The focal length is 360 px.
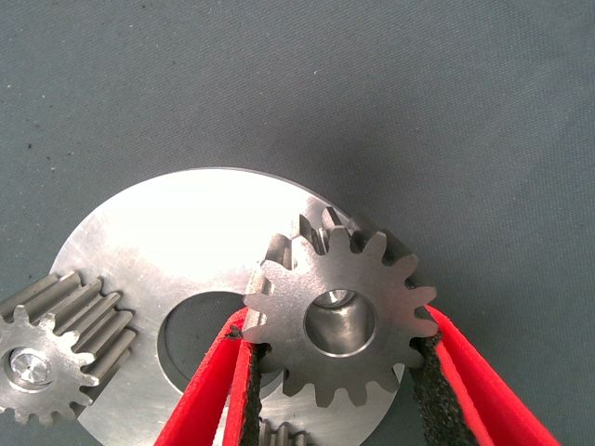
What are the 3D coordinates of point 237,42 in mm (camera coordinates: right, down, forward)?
(-22, -58, 117)

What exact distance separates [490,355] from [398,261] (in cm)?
10.5

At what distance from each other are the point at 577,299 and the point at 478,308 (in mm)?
41

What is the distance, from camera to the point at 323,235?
0.081 m

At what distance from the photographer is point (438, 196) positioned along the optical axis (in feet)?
0.427

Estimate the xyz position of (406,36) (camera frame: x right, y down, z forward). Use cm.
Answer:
(3.5, -6.1, 11.8)

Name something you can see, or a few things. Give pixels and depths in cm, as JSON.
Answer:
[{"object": "larger gear", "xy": [279, 307], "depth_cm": 7.3}]

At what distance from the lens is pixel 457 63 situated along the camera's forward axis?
12.1cm

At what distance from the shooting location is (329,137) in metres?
0.124

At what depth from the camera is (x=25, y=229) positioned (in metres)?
0.131

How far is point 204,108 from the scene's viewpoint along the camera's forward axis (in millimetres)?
121

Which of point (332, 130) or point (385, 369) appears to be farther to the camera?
point (332, 130)

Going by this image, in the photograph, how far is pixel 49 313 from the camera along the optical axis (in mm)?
104

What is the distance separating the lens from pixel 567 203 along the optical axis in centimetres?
13.3

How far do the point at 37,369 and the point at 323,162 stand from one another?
0.112 m

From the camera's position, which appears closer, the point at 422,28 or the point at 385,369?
the point at 385,369

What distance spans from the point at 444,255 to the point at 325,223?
71mm
